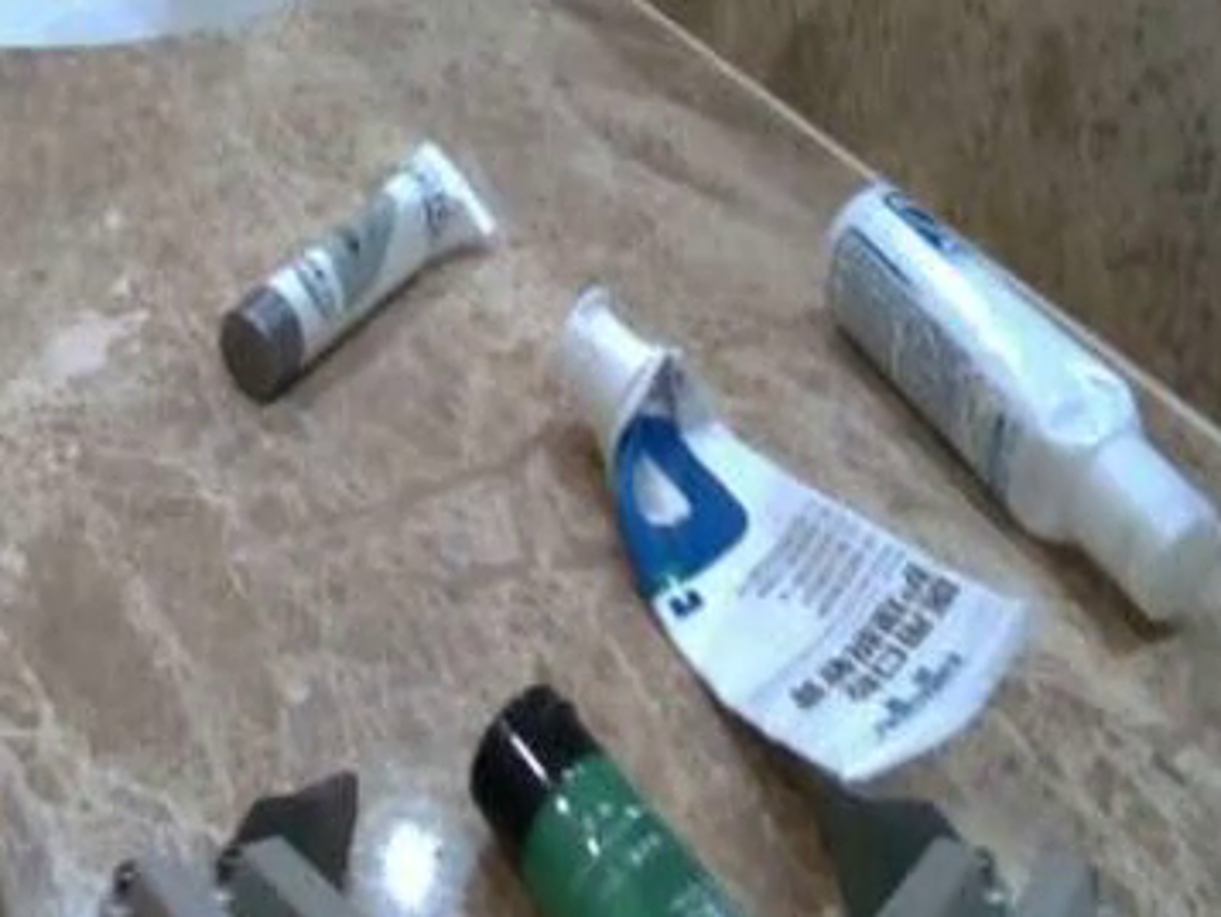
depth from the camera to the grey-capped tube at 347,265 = 34cm
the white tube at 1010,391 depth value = 31cm
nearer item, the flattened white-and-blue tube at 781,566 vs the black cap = the black cap
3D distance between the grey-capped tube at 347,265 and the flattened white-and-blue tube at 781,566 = 15cm
